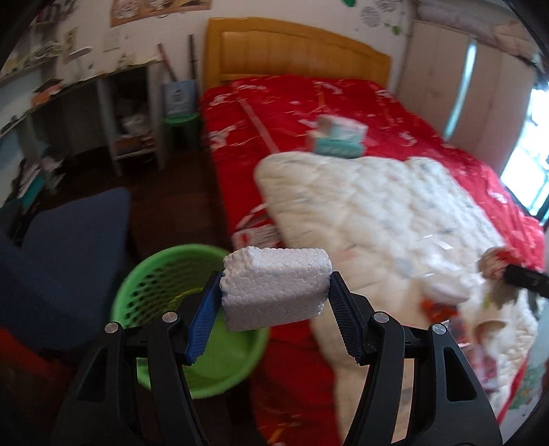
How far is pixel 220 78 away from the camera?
49.89 inches

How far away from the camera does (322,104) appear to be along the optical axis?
3.465 ft

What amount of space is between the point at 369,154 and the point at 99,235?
78.1cm

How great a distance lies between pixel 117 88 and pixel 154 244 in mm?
1137

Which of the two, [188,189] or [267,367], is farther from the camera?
[188,189]

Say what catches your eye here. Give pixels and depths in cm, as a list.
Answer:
- bed [309, 103]: 101.7 cm
- white foam block [275, 285]: 10.5 cm

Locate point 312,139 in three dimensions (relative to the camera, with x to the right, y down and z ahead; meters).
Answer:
(0.099, -0.225, 0.547)

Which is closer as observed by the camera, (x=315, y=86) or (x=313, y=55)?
(x=315, y=86)

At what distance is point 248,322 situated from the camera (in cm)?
11.1

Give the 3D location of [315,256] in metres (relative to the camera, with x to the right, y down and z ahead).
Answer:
(0.022, 0.019, 0.118)

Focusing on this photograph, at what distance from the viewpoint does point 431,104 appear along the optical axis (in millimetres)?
1461

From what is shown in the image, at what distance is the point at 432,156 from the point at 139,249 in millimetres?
1521

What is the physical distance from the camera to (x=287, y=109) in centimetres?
83.0

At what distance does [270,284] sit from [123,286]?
0.336 meters

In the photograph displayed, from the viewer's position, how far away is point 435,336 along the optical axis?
2.20 inches

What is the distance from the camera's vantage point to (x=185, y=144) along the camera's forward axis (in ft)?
4.935

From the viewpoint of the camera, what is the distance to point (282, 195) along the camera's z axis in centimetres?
40.5

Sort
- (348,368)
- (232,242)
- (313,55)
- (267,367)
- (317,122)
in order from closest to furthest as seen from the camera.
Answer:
1. (348,368)
2. (267,367)
3. (232,242)
4. (317,122)
5. (313,55)
